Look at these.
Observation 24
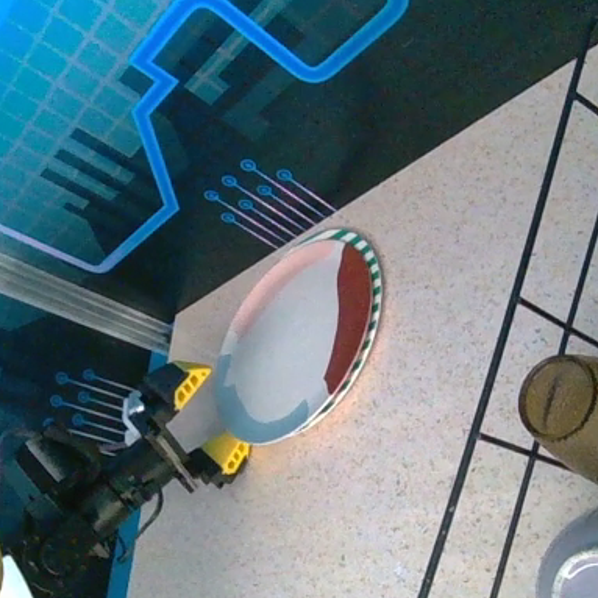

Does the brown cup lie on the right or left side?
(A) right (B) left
A
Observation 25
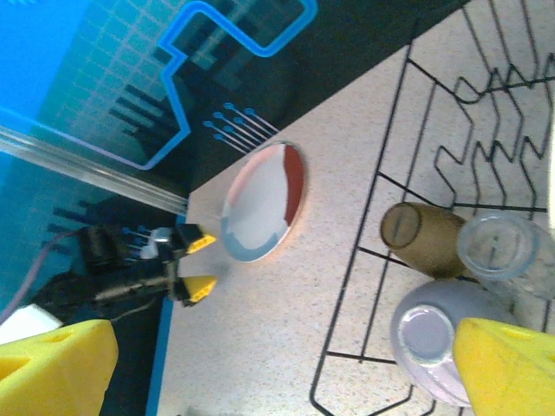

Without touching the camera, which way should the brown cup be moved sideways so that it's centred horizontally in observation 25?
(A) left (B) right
A
